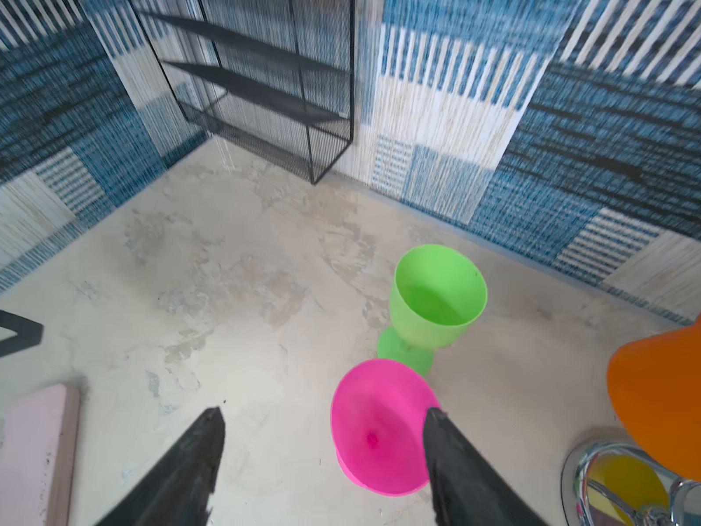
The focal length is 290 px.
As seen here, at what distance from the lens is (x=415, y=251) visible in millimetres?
308

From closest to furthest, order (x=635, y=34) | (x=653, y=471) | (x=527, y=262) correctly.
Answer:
(x=635, y=34) < (x=653, y=471) < (x=527, y=262)

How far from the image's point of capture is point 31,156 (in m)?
0.447

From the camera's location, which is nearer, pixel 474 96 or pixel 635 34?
pixel 635 34

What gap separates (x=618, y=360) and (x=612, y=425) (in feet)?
0.709

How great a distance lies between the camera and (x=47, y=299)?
1.418ft

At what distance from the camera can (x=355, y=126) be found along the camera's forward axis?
0.545 m

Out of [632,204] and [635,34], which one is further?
[632,204]

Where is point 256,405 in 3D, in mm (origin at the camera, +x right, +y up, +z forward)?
(-122, -170, 371)

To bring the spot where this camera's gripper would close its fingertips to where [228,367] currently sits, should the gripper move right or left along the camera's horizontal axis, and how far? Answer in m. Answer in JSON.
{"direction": "left", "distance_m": 0.161}

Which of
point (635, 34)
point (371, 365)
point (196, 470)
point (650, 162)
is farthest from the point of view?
point (650, 162)

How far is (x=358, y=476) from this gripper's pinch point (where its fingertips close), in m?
0.140

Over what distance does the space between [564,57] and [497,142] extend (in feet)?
0.366

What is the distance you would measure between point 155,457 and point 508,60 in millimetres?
614

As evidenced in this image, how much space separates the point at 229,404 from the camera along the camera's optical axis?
369 millimetres

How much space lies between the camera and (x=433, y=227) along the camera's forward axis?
21.50 inches

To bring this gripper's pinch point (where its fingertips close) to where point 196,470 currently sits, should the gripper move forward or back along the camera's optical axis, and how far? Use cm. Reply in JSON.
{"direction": "back", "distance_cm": 2.1}

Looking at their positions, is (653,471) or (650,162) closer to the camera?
(653,471)

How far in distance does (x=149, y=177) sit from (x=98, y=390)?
46.1 cm

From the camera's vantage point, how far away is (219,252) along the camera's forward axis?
1.626 feet

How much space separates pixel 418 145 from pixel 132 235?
0.534 m

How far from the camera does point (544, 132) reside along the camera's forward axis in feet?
1.348

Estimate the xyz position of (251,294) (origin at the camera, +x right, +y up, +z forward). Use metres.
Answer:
(-0.159, -0.046, 0.455)

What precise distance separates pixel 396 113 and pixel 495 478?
0.502m

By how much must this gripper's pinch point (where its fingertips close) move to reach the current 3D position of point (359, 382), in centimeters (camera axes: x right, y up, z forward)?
(1.5, -4.3, 15.5)

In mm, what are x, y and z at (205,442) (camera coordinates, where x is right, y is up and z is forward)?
(-41, -46, 79)

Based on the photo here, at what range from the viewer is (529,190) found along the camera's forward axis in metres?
0.472
